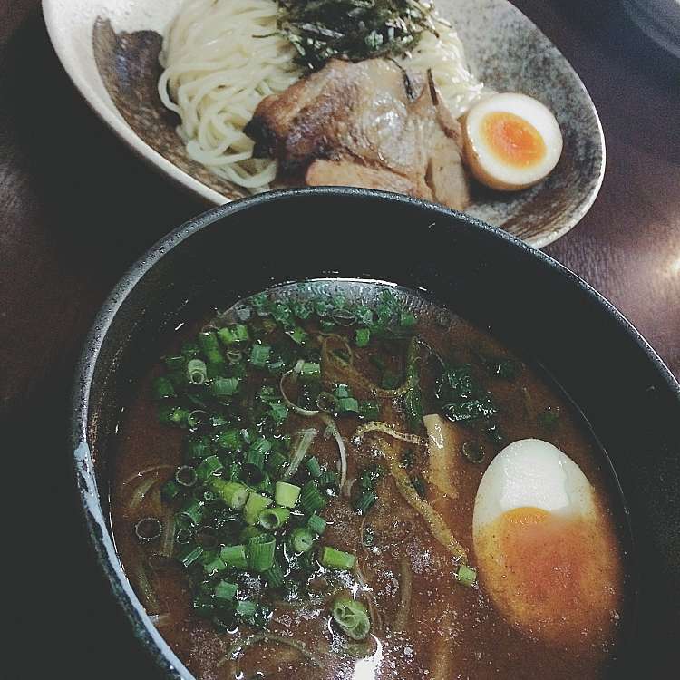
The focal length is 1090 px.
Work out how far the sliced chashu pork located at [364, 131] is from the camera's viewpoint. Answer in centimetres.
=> Around 43 centimetres.
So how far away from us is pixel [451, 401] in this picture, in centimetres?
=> Around 32 centimetres.
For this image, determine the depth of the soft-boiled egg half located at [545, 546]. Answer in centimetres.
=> Around 30 centimetres.
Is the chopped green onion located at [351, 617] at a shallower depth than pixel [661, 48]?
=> Yes.
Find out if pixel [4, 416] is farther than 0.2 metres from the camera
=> Yes.
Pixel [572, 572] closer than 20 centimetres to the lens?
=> No.
